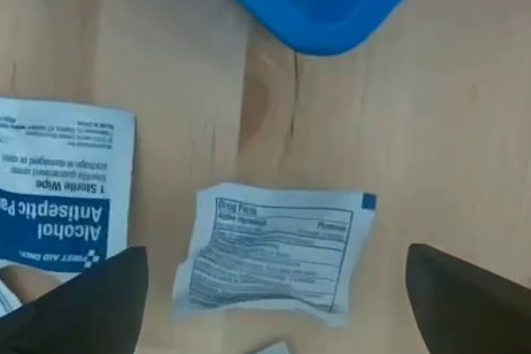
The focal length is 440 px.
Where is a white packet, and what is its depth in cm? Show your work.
Location: (276, 242)
Edges: (189, 249), (357, 261)
Size in the image = sqrt((357 - 189)^2 + (261 - 249)^2) = 168 px
Physical size: about 4.7 cm
Depth = focal length * physical size / size in the image = 440 * 4.7 / 168 = 12.3 cm
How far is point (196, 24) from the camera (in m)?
0.119
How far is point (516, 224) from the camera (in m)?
0.121
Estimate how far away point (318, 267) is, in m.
0.121
